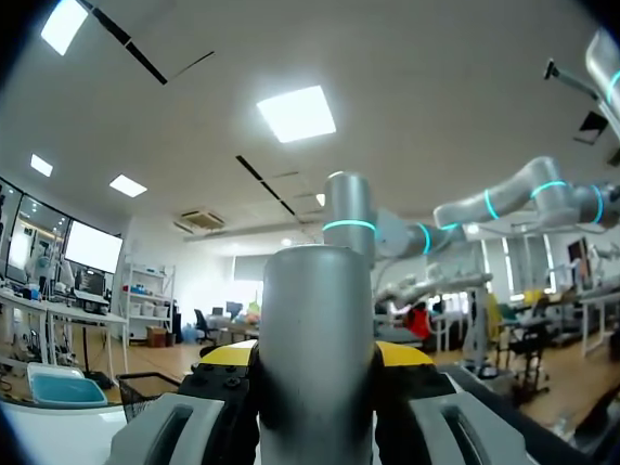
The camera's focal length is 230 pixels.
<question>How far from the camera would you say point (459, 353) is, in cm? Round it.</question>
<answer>298 cm</answer>
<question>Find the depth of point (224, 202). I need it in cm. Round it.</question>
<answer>362 cm</answer>
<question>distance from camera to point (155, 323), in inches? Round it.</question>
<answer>148 in</answer>
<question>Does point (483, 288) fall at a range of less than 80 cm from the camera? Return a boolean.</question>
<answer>false</answer>
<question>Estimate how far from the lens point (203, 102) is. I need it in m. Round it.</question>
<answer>1.72 m</answer>
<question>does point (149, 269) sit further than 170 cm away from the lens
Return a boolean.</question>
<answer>true</answer>
